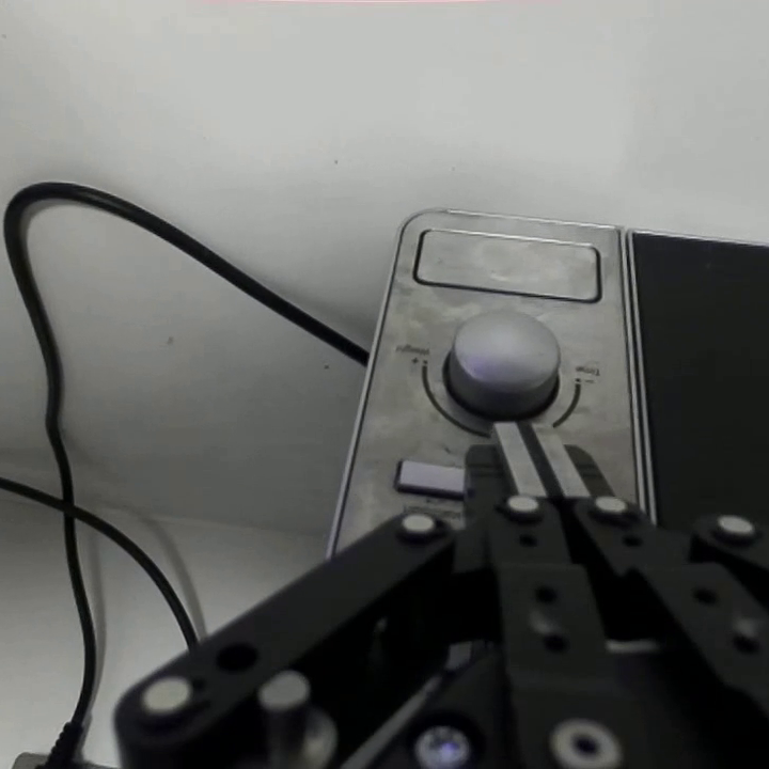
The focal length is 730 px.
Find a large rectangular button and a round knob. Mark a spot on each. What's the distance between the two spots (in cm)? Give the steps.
Large rectangular button: at (421, 479), depth: about 19.0 cm
Round knob: at (506, 356), depth: about 20.4 cm
Difference in the image plane: about 4.1 cm
Depth difference = 20.4 - 19.0 = 1.4 cm
Straight-line distance = sqrt(difference in the image plane^2 + depth difference^2) = sqrt(4.1^2 + 1.4^2) = 4.3 cm
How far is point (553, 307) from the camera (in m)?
0.23
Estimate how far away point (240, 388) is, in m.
0.39
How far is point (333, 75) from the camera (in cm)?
24.4
